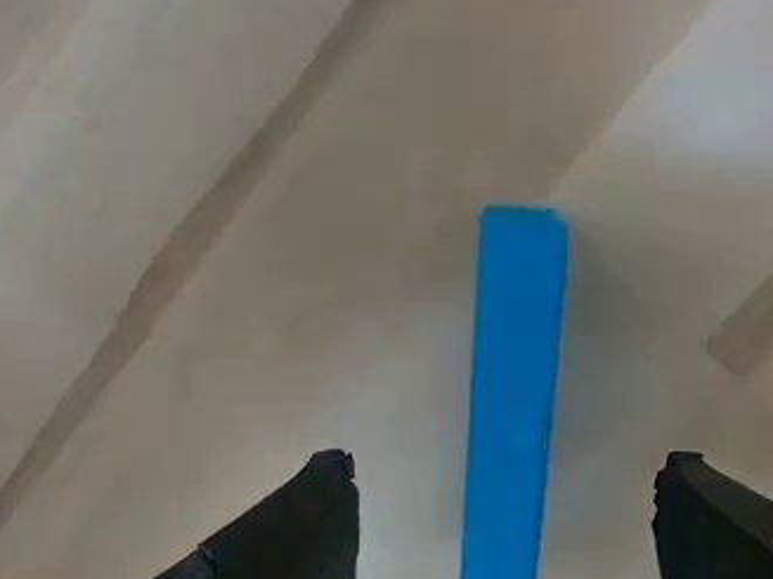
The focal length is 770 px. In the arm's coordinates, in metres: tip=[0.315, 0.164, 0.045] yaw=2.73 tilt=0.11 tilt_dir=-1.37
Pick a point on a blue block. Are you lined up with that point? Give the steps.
Blue block: at (523, 235)
Spot straight below the gripper: (506, 421)
Error right in the picture: about 0.002 m
Error up in the picture: about 0.033 m
Picture right, in the arm's axes = (cos(yaw), sin(yaw)) = (cos(2.73), sin(2.73)) = (-0.916, 0.400)
Picture up, in the arm's axes = (-sin(yaw), cos(yaw)) = (-0.400, -0.916)
Move = error right * picture right + error up * picture up = 0.002 * (-0.916, 0.400) + 0.033 * (-0.400, -0.916) = (-0.015, -0.029) m
Target = tip + move = (0.315, 0.164) + (-0.015, -0.029) = (0.300, 0.135) m
Distance to move = sqrt((-0.015)^2 + (-0.029)^2) = 0.033 m
Lined up (within 0.02 m)? 0.033 >= 0.02, so no
